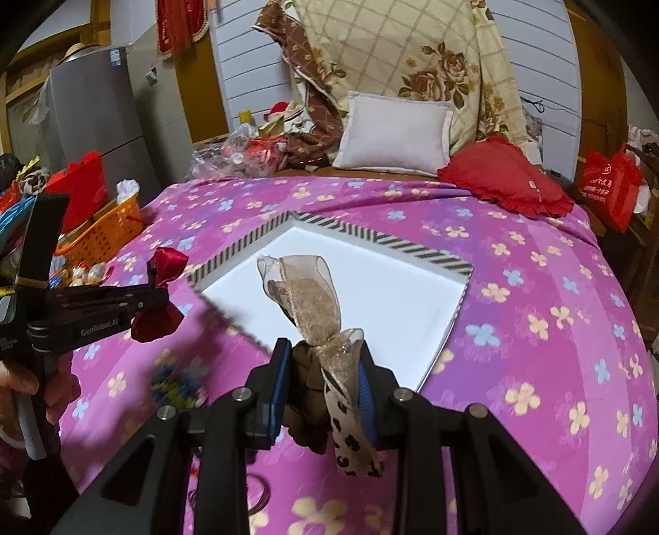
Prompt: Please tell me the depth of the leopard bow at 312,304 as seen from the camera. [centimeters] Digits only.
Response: 12.8

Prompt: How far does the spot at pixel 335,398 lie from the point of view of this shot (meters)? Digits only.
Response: 0.097

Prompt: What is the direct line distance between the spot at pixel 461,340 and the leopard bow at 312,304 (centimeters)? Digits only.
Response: 20.2

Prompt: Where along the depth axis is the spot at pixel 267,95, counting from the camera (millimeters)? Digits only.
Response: 970

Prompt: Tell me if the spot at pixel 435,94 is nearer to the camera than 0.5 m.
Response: no

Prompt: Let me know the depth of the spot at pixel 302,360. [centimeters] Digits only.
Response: 11.6

